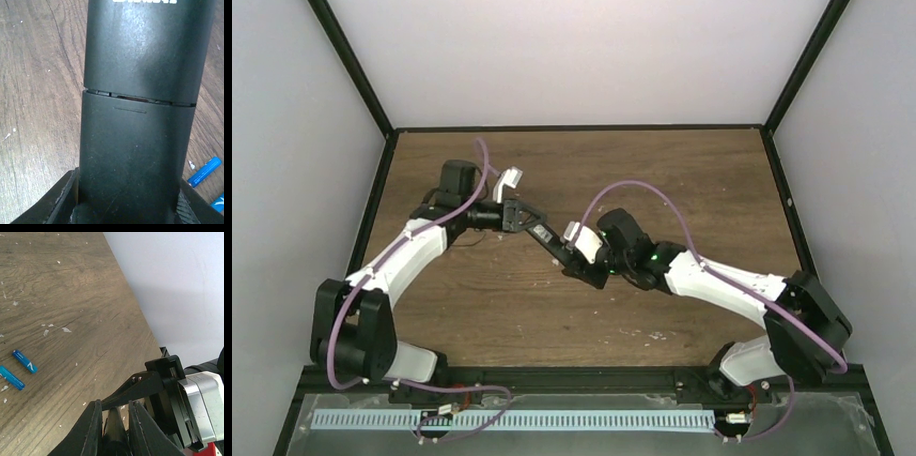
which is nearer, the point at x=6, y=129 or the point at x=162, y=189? The point at x=162, y=189
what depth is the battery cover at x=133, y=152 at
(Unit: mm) 64 mm
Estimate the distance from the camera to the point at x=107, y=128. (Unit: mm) 66 mm
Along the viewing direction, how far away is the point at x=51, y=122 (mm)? 244 mm
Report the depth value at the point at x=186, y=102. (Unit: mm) 61 mm
